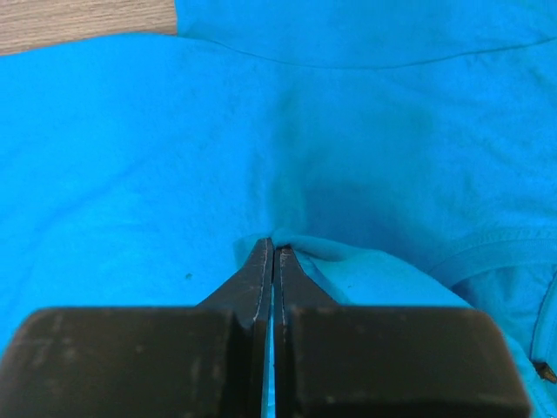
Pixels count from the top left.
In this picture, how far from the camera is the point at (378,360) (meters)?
approx. 0.031 m
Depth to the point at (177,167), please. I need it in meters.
approx. 0.229 m
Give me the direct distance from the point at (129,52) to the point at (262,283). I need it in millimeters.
approx. 194 mm
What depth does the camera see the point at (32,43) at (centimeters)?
approx. 22.9 cm
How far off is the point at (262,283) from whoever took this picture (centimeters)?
approx. 9.4 cm
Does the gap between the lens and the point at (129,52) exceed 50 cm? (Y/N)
N
